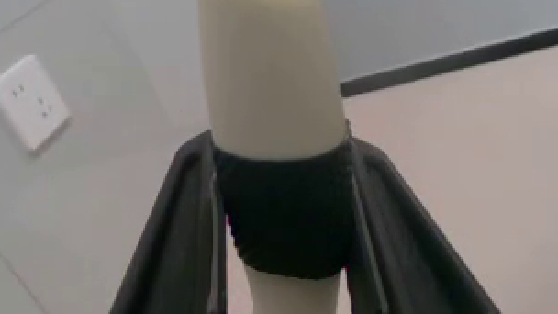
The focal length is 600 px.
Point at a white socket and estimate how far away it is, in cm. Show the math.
Location: (28, 103)
Edges: (7, 69), (54, 137)
Span in the image = √((54 − 7)² + (137 − 69)²) = 83 px
Real span ≈ 8.9 cm
Distance = focal length × real span / span in the image = 600 × 8.9 / 83 = 64.3 cm
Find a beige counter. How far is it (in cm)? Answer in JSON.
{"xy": [533, 160], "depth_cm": 75.5}
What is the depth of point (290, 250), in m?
0.105
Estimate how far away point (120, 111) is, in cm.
80.5
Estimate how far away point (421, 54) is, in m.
2.231
